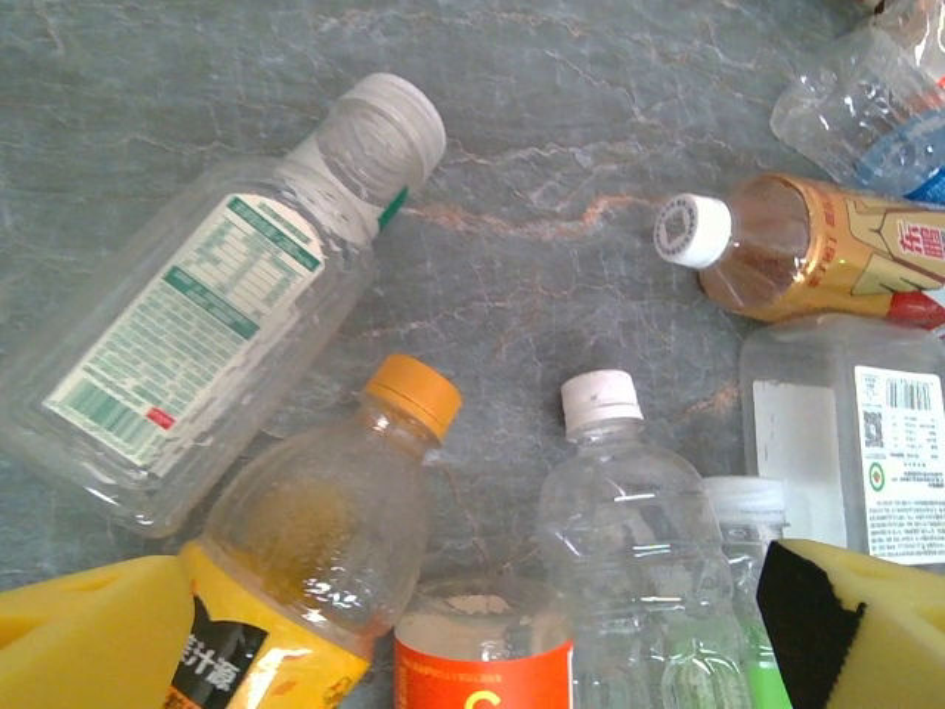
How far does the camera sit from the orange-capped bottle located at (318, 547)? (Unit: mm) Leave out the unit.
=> 156
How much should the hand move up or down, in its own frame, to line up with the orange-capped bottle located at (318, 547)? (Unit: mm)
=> down by 42
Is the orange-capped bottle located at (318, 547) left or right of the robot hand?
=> left
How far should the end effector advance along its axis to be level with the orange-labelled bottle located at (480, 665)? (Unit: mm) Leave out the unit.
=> 38
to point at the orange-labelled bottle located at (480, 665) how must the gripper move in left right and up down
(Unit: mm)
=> right by 2, down by 75
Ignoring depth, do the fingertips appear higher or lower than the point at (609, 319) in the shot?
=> lower
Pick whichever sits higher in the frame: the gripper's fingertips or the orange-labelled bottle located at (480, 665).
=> the gripper's fingertips
